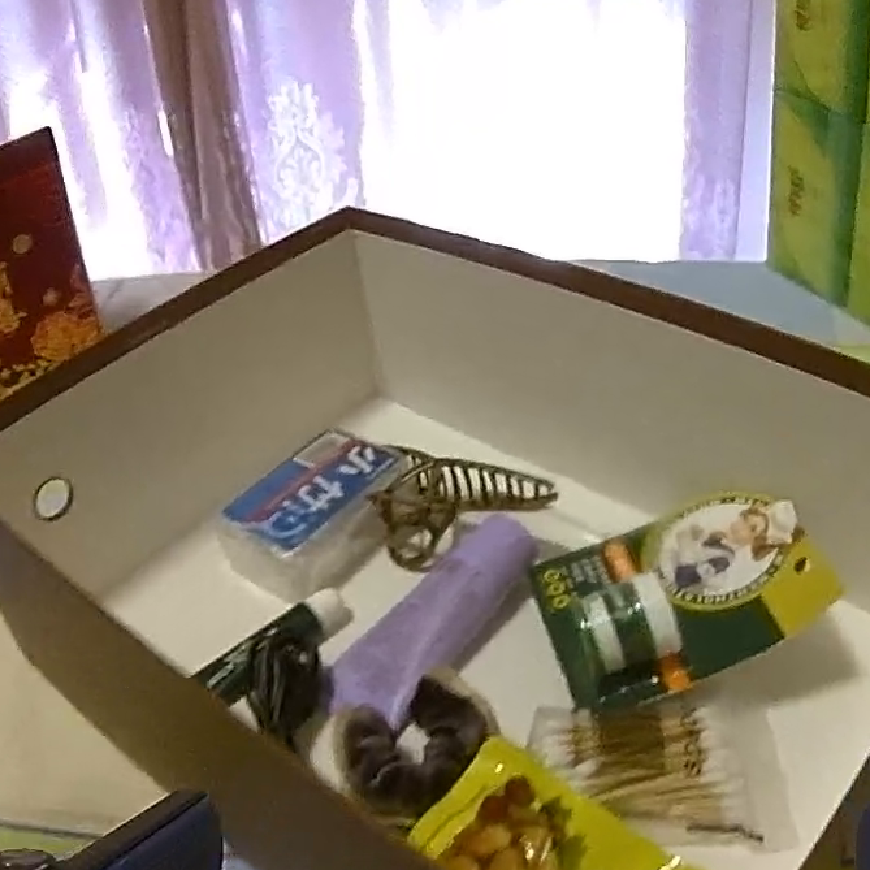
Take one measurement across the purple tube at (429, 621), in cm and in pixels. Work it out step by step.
Physical span ≈ 3.3 cm
Opposite edges: (403, 598), (466, 653)
Span in pixels = sqrt((466 - 403)^2 + (653 - 598)^2) = 84 px
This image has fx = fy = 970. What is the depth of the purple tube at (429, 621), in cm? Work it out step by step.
Distance from the camera = focal length * physical span / span in pixels = 970 * 3.3 / 84 = 38.1 cm
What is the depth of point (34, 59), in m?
1.224
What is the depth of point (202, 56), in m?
1.236
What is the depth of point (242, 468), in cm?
46.9
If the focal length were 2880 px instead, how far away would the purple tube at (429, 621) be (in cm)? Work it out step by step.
Distance from the camera = focal length * physical span / span in pixels = 2880 * 3.3 / 84 = 113.1 cm
